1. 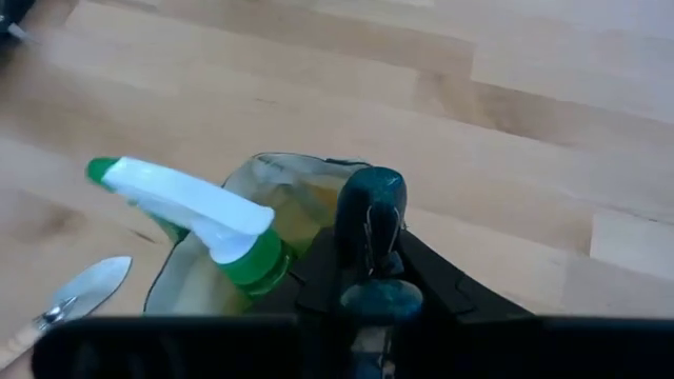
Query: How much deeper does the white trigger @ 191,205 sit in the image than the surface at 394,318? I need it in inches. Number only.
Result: 2.8
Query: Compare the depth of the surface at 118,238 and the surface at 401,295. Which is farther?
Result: surface at 118,238
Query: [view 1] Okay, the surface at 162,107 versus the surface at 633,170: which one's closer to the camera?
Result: surface at 633,170
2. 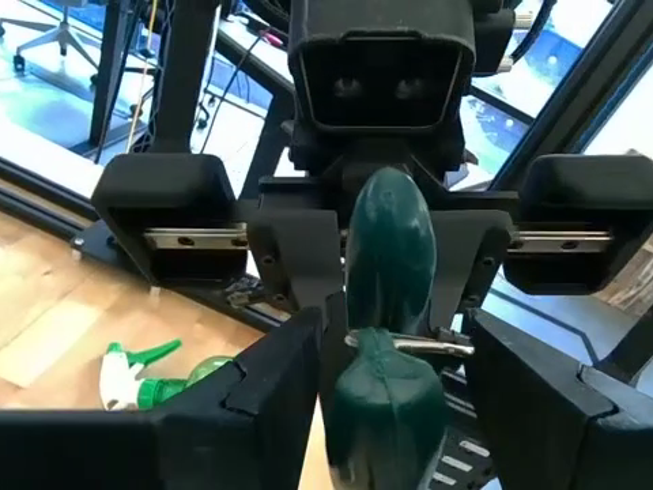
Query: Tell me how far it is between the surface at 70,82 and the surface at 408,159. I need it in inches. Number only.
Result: 122.2
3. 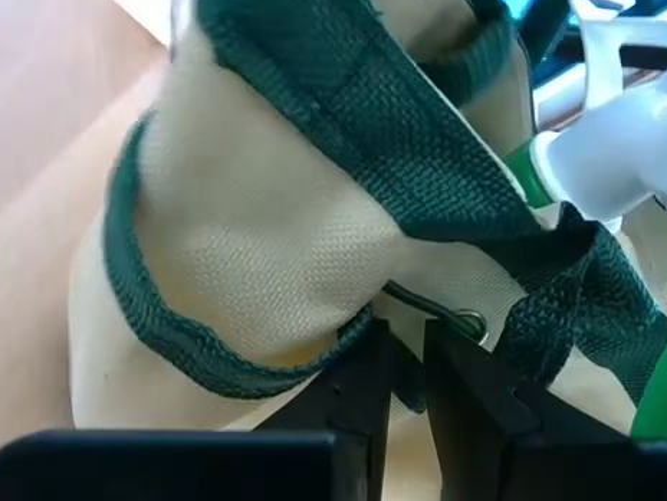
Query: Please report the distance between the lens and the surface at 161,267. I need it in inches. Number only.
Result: 3.4
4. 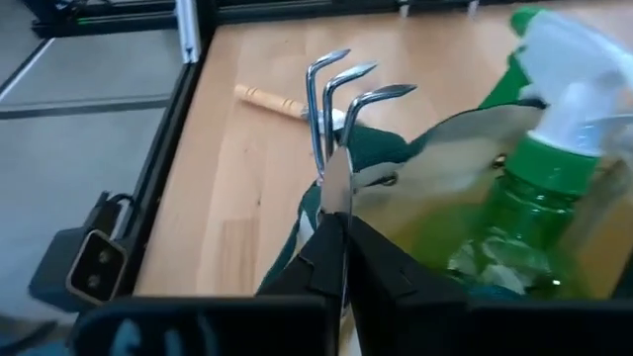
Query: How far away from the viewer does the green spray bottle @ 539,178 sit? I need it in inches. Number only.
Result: 5.1
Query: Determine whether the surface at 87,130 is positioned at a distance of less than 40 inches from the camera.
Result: no
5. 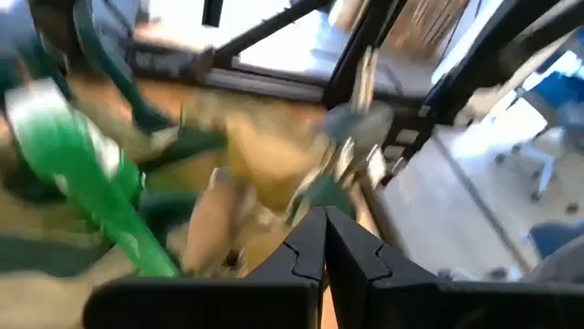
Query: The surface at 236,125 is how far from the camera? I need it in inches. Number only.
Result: 8.2
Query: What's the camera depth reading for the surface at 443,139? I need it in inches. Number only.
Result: 94.9
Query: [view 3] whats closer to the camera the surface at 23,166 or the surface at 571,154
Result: surface at 571,154
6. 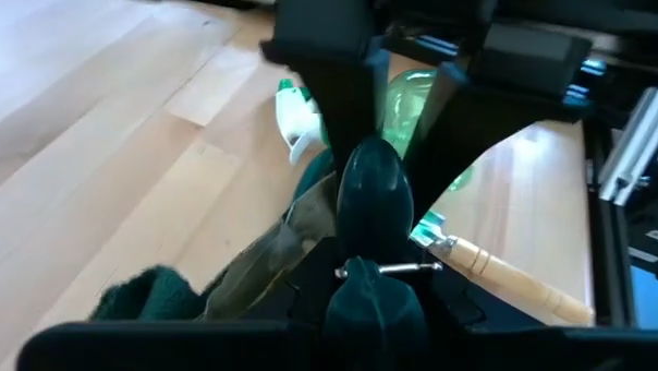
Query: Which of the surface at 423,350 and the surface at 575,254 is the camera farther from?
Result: surface at 575,254
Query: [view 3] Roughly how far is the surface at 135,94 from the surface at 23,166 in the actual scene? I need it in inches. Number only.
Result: 2.3
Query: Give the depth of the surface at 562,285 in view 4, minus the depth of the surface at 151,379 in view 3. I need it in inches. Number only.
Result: 1.5
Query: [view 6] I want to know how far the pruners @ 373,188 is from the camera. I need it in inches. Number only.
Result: 3.0
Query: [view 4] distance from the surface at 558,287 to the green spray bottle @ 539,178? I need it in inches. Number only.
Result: 1.9
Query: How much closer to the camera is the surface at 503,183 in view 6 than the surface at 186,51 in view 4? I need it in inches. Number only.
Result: 5.8
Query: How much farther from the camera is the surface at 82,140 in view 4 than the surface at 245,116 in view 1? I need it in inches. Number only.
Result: 49.3
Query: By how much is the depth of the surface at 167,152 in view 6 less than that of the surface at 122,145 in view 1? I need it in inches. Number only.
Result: 2.6
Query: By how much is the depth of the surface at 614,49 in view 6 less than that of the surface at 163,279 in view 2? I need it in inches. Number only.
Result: 3.7
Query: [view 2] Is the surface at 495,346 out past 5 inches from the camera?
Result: no
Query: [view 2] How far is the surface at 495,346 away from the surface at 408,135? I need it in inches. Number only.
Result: 3.6
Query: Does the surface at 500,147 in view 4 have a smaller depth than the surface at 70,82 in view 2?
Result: yes
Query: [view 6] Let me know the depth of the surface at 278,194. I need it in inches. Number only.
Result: 10.7
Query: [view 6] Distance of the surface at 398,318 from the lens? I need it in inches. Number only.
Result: 2.4
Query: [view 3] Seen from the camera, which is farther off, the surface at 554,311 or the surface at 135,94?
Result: surface at 135,94
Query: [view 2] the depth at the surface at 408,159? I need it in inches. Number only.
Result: 5.9
